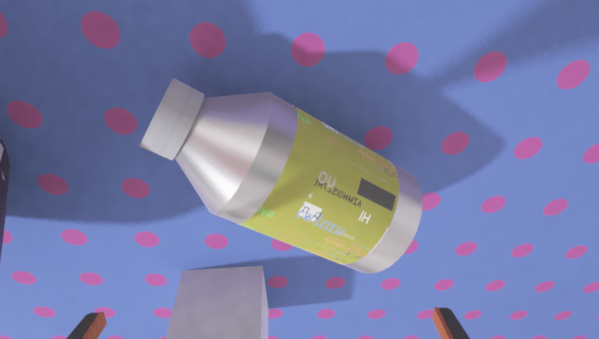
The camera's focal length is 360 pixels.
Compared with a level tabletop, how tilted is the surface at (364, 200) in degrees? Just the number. 42
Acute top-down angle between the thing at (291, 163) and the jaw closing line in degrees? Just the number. 34
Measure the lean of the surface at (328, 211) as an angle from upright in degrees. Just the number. 68
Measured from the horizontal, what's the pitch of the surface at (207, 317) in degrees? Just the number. 90
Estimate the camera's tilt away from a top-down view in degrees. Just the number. 38
